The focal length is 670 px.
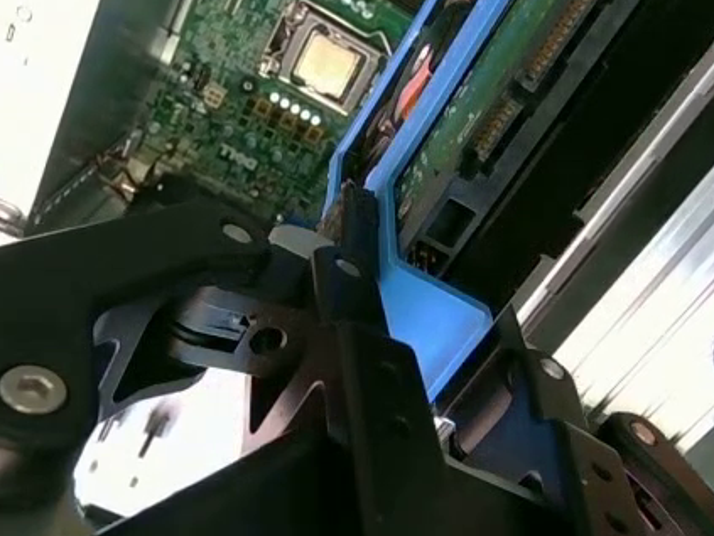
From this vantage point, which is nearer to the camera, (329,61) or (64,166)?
(64,166)

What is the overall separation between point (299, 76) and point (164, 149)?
10.6 cm

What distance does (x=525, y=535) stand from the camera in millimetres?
82

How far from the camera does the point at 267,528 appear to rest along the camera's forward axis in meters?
0.07

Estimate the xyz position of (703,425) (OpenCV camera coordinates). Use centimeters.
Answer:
(29.9, 13.6, 56.2)

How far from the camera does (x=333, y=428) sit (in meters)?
0.08

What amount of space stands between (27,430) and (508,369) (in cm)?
8.8

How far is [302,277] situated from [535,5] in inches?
2.62

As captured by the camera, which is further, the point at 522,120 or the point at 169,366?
the point at 522,120

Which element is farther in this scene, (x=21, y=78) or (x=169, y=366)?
(x=21, y=78)

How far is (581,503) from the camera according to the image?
0.09m

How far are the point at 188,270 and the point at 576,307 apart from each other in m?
0.26

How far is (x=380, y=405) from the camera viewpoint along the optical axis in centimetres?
8.3

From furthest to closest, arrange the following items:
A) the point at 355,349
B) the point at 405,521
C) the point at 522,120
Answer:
the point at 522,120, the point at 355,349, the point at 405,521

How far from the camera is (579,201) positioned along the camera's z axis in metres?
0.13

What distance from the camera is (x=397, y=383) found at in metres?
0.09

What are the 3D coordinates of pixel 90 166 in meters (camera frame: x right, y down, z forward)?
(-0.156, -0.060, 0.397)

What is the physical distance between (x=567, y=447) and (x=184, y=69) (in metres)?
0.39

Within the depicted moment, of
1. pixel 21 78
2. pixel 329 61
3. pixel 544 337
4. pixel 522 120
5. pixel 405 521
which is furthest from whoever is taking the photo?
pixel 329 61

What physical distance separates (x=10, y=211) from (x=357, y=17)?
0.23 meters

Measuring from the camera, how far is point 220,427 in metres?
0.59

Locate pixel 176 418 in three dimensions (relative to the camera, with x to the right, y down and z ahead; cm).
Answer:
(-15.8, 13.3, 58.0)

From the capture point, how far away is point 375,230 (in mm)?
143
